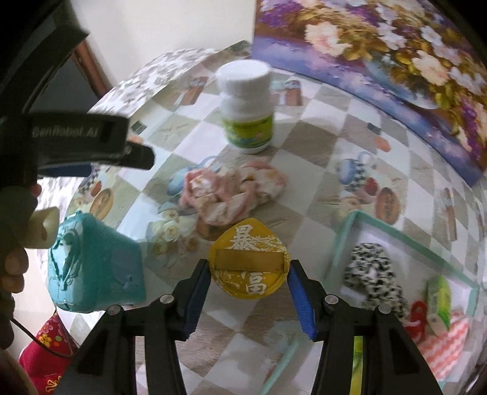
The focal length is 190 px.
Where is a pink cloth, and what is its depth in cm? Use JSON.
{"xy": [224, 198], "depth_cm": 17.5}
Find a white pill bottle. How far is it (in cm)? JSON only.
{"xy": [244, 81], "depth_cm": 12.4}
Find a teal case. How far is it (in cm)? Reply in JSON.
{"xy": [95, 272], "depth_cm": 9.6}
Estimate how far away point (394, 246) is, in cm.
15.8
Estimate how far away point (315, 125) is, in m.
0.229
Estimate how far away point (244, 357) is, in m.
0.138
